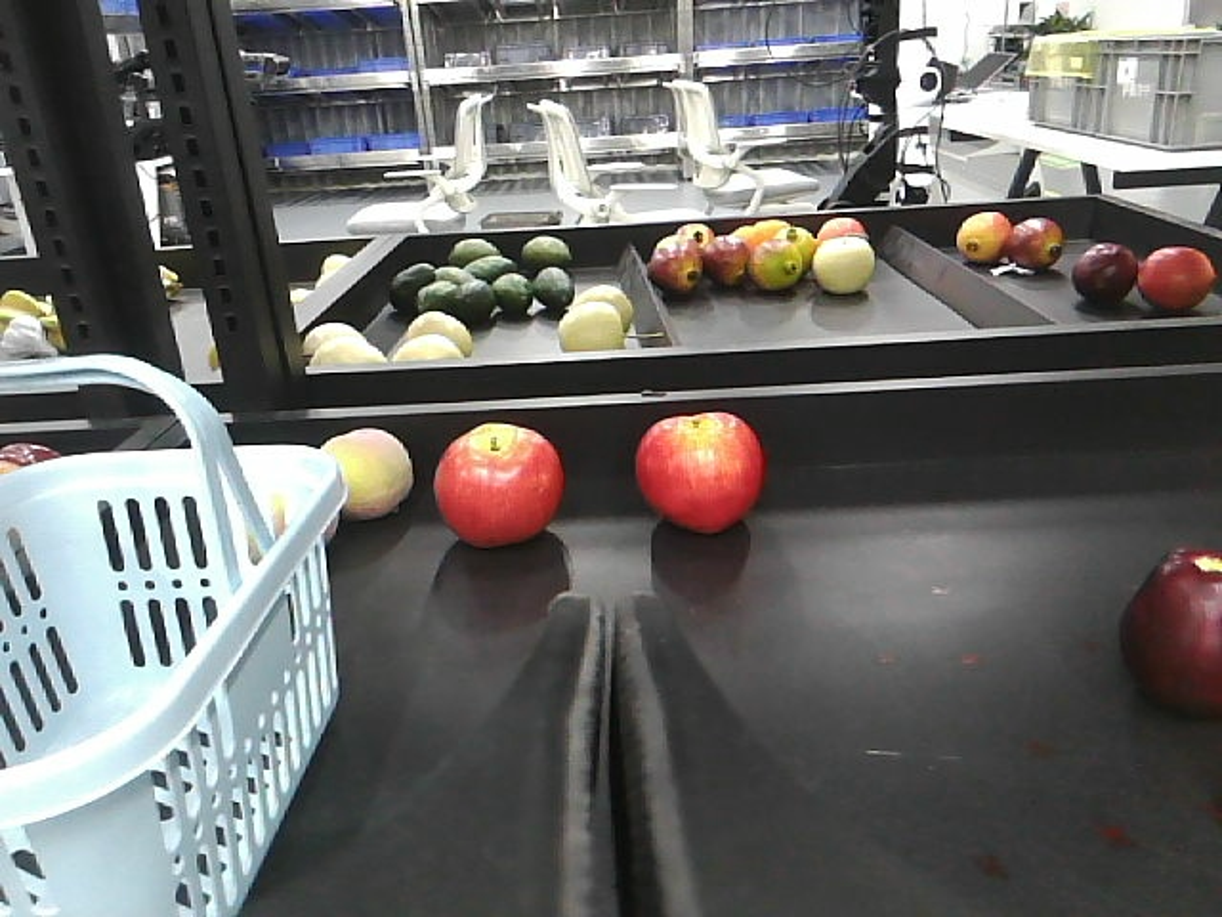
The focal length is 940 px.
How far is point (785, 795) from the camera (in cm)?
7.6
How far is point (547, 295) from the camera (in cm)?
131.3
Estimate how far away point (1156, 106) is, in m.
1.913
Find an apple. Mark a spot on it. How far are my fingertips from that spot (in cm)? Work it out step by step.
Where the fingertips would meet: pixel (607, 666), depth ≈ 12.0 cm
Apple: pixel (499, 482), depth ≈ 68.6 cm
Forward = object depth - fingertip depth = 68.6 - 12.0 = 56.6 cm
Right of the fingertips ≈ -7.8 cm
Down from the fingertips ≈ 0.7 cm
Straight-line distance = sqrt(forward^2 + right^2 + down^2) = sqrt(56.6^2 + (-7.8)^2 + 0.7^2) = 57.1 cm
